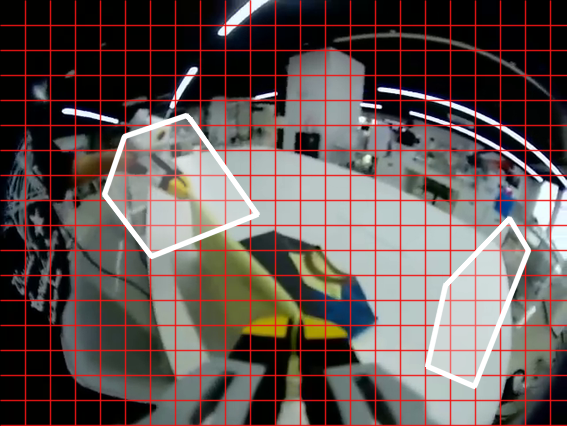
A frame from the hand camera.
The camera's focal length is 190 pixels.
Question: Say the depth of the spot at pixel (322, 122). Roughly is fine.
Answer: The depth of the spot at pixel (322, 122) is 2.54 metres.

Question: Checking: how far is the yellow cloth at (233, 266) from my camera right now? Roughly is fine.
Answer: The depth at the yellow cloth at (233, 266) is 0.18 metres.

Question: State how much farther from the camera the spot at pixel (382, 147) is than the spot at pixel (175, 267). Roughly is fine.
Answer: How much farther the spot at pixel (382, 147) is than the spot at pixel (175, 267) from the camera: 1.75 metres.

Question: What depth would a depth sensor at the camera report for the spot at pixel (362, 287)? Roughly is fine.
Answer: The depth of the spot at pixel (362, 287) is 0.35 metres.

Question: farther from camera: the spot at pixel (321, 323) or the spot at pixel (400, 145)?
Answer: Between the spot at pixel (400, 145) and the spot at pixel (321, 323), the one that lies farther from the camera is the spot at pixel (400, 145).

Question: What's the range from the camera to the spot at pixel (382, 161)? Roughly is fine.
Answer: The depth at the spot at pixel (382, 161) is 2.12 metres.

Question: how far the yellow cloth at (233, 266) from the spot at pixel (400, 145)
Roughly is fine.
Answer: The real-world distance between the yellow cloth at (233, 266) and the spot at pixel (400, 145) is approximately 2.58 metres.

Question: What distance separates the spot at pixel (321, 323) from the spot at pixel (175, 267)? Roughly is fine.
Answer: Straight-line distance, the spot at pixel (321, 323) to the spot at pixel (175, 267): 0.38 metres.

